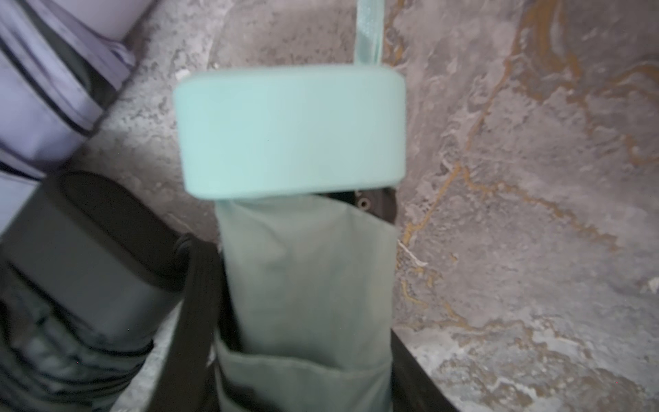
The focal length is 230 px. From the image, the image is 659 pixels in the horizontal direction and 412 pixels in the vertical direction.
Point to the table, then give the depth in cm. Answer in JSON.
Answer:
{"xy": [516, 214], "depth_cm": 9.1}

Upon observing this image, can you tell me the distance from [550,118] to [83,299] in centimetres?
16.3

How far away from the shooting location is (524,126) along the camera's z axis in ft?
0.275

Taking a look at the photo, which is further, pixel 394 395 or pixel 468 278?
pixel 468 278

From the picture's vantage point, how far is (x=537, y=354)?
10.5cm

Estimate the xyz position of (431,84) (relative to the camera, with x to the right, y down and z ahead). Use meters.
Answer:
(0.041, -0.039, 0.081)

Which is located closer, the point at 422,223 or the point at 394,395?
the point at 394,395

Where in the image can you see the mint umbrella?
(306, 278)

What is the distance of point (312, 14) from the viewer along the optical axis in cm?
7.7

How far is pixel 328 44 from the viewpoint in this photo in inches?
3.09

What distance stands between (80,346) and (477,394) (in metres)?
0.160

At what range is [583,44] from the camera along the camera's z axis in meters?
0.078

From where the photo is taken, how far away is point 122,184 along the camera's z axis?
0.293 feet

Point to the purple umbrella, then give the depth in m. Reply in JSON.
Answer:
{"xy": [43, 89], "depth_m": 0.065}

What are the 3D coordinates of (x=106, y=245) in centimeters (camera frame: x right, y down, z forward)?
(-6.2, 1.2, 6.8)

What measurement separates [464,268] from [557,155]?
51mm

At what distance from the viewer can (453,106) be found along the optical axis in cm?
8.3

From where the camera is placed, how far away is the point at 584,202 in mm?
89

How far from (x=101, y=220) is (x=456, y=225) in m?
0.124
